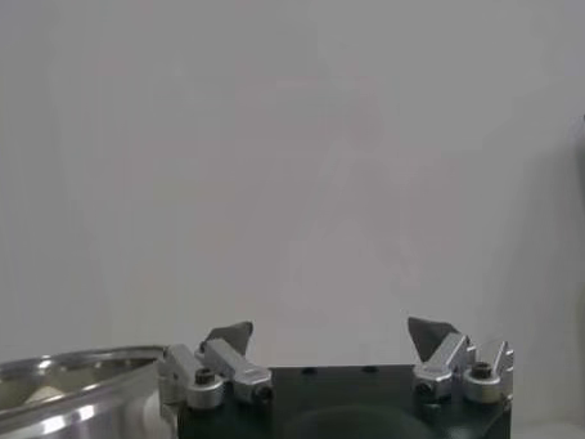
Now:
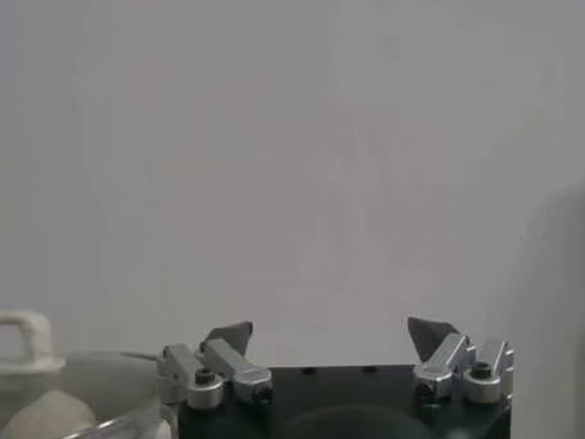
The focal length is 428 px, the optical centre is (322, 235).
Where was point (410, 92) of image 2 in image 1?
[382, 69]
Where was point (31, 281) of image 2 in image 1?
[23, 292]
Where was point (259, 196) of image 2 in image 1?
[242, 185]
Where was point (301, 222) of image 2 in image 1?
[287, 207]
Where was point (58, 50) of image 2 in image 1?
[31, 63]
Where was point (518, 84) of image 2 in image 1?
[488, 51]
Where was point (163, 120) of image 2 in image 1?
[141, 120]
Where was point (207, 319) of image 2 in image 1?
[203, 313]
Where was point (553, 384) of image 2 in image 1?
[556, 344]
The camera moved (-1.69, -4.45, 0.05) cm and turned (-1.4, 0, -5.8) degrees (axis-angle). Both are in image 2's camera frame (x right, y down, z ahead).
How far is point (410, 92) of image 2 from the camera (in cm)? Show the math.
Match in image 1: (382, 69)
Lens distortion: small
Without the rotation = (382, 69) rotated by (1.4, 0, 5.8) degrees = (400, 64)
Shift in y = 64 − 92 = -28 px
Pixels from centre = 64 − 235 = -171 px
Depth = (focal length × move down − pixels from centre × move ahead) / shift = (428 × (-4.45) − (-171) × 0.05) / (-28) = (-1904.6 − (-8.55)) / (-28) = -1896.05 / (-28) = 67.7 cm
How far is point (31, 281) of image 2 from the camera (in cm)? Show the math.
Match in image 1: (23, 292)
Lens distortion: small
Without the rotation = (23, 292) rotated by (1.4, 0, 5.8) degrees = (20, 251)
Shift in y = 251 − 281 = -30 px
Pixels from centre = 251 − 235 = 16 px
Depth = (focal length × move down − pixels from centre × move ahead) / shift = (428 × (-4.45) − 16 × 0.05) / (-30) = (-1904.6 − 0.8) / (-30) = -1905.4 / (-30) = 63.5 cm
